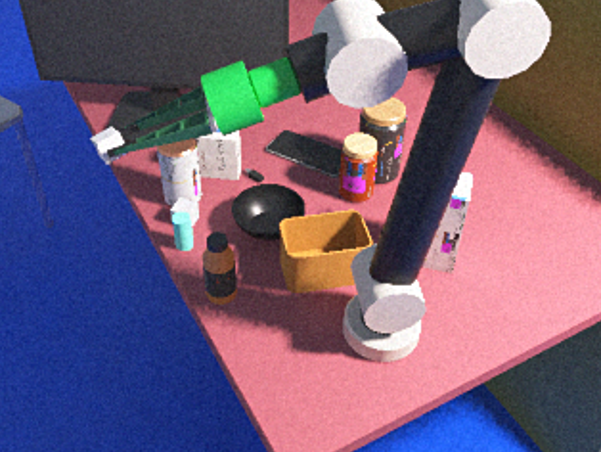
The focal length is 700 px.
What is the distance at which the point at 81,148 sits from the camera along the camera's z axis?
2580mm

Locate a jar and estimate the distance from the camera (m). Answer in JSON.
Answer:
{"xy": [358, 167], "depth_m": 1.178}

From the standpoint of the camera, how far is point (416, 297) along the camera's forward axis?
0.93 meters

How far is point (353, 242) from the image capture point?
115.7 centimetres

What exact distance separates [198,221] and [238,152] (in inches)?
5.79

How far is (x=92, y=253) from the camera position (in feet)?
7.22

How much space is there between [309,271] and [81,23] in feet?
2.11

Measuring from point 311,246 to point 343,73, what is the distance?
0.49 m

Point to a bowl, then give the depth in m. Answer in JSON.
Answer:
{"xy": [267, 209], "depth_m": 1.215}

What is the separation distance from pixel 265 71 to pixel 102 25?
2.212 ft

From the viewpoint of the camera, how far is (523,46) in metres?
0.68

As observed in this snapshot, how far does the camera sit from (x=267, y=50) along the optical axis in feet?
4.17

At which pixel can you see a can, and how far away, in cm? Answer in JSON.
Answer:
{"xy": [180, 171], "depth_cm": 116.0}

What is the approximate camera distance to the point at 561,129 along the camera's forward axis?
4.347 feet

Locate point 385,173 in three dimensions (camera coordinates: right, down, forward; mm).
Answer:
(151, -96, 1253)

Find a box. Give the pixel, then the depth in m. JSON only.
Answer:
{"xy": [219, 156], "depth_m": 1.243}

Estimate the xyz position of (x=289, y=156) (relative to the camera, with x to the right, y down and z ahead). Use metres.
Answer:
(-0.021, -0.134, 1.319)

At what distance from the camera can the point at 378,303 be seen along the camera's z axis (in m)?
0.92
